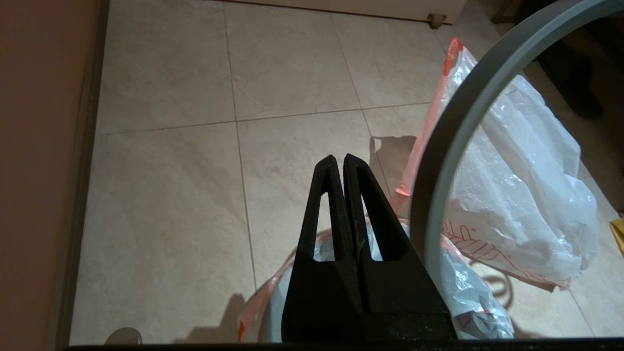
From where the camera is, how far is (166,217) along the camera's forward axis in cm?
63.3

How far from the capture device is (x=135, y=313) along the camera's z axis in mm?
548

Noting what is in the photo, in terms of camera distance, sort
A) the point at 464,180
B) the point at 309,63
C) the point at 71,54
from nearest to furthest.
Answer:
the point at 464,180
the point at 71,54
the point at 309,63

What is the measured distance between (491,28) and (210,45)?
90.3 centimetres

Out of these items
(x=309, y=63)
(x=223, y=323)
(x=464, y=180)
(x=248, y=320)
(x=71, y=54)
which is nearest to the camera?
(x=248, y=320)

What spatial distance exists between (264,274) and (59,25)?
63.9 cm

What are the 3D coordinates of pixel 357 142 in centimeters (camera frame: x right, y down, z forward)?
(10.9, -9.8, 76.9)

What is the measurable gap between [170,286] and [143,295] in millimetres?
48

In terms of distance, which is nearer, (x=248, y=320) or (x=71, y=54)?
(x=248, y=320)

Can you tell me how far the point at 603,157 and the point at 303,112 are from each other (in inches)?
30.12

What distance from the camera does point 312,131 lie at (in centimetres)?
77.1

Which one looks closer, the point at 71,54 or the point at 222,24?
the point at 71,54

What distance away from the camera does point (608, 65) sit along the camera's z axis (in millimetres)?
976

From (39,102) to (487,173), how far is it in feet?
2.441

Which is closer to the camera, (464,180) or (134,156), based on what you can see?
(464,180)

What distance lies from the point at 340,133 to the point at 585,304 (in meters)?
0.610

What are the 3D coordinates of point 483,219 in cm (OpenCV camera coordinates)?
(27.6, 5.9, 50.6)

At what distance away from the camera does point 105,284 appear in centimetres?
56.4

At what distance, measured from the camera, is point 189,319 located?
1.805ft

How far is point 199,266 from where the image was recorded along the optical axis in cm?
59.6

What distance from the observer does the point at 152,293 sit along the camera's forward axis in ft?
1.852

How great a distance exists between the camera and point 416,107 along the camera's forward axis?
84.0cm

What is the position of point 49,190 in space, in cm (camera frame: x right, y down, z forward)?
(-44.5, 1.3, 53.4)
